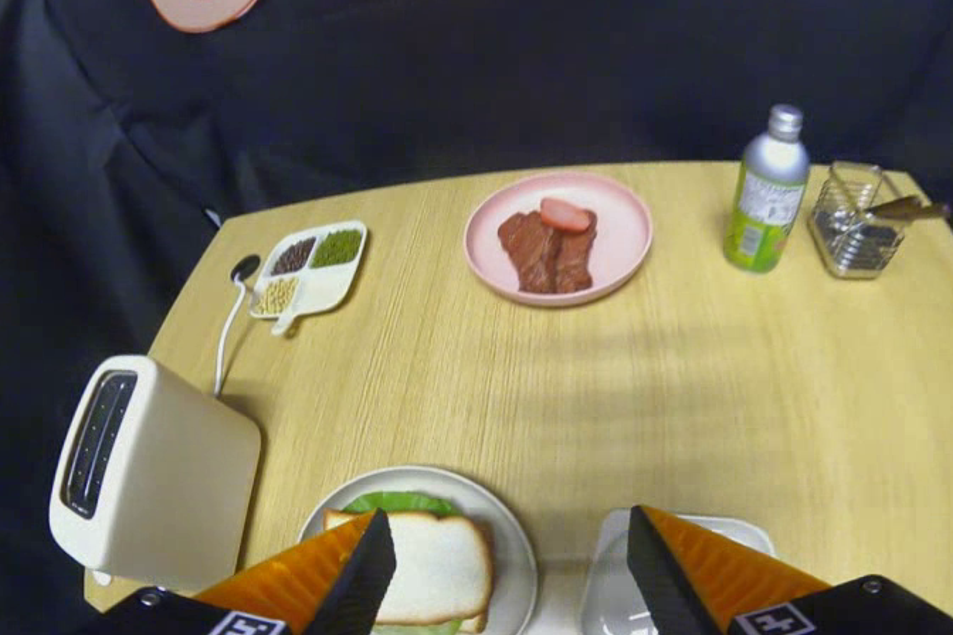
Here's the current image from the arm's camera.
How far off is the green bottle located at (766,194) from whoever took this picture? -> The camera sees the green bottle located at (766,194) at a depth of 13.0 inches.
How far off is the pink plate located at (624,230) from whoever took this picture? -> The camera sees the pink plate located at (624,230) at a depth of 19.4 inches.
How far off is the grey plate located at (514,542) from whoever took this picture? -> The camera sees the grey plate located at (514,542) at a depth of 12.2 inches.
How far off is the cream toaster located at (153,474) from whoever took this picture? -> The camera sees the cream toaster located at (153,474) at a depth of 10.4 inches.
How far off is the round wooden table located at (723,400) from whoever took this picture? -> The camera sees the round wooden table located at (723,400) at a depth of 14.1 inches.
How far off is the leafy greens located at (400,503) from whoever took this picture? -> The camera sees the leafy greens located at (400,503) at a depth of 13.3 inches.
